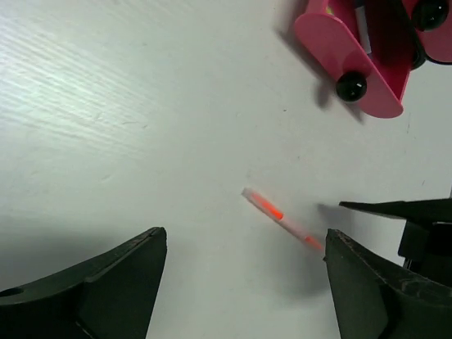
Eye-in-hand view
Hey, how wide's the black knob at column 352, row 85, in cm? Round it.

3 cm

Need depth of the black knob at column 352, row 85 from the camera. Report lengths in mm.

319 mm

